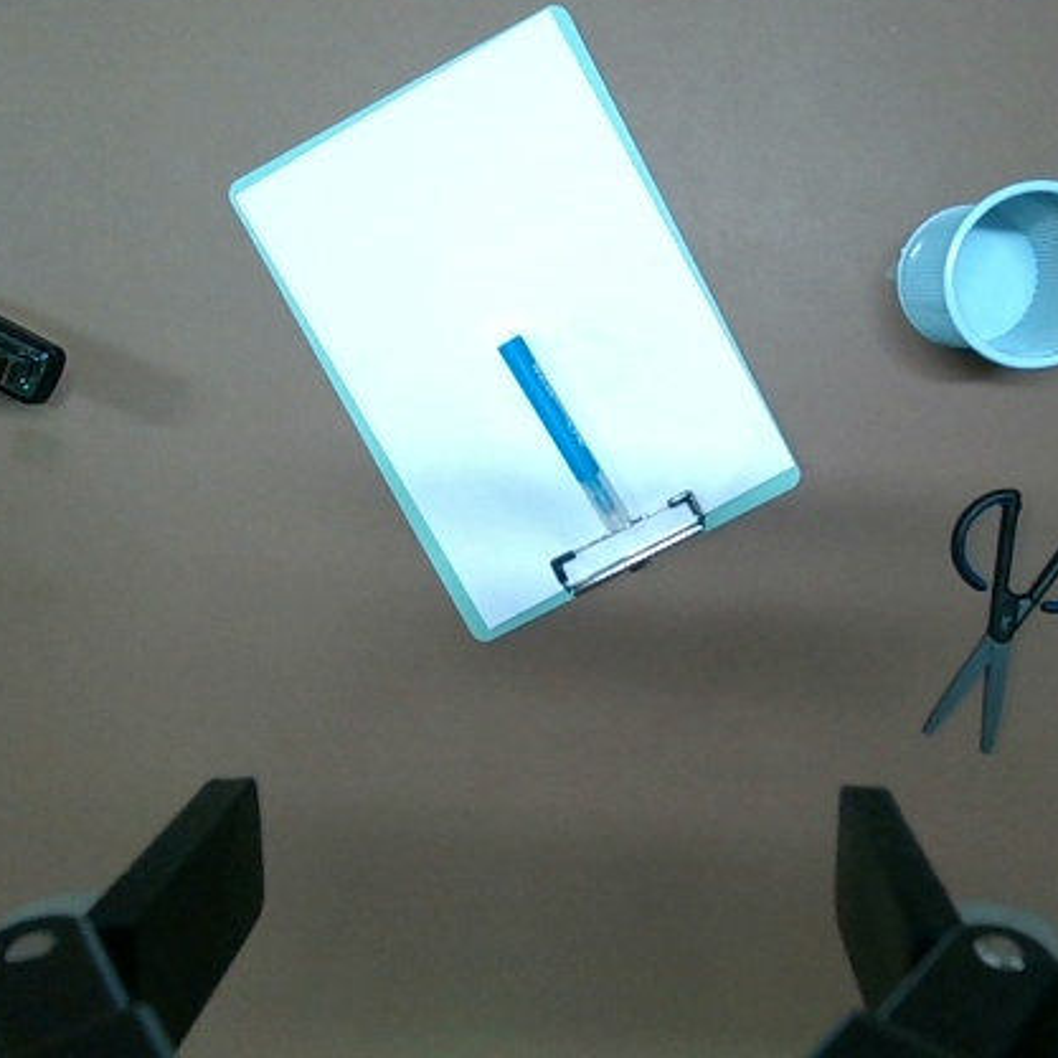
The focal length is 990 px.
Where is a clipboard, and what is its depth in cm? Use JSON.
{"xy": [483, 209], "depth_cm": 56.6}
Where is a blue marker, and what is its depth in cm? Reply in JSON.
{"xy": [518, 353], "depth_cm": 56.6}
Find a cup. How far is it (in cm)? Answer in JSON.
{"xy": [1013, 277], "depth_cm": 55.4}
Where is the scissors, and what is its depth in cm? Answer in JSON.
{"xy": [1008, 607], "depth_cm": 58.6}
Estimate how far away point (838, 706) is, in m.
0.601
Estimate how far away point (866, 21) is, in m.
0.549
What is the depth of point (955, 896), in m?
0.615
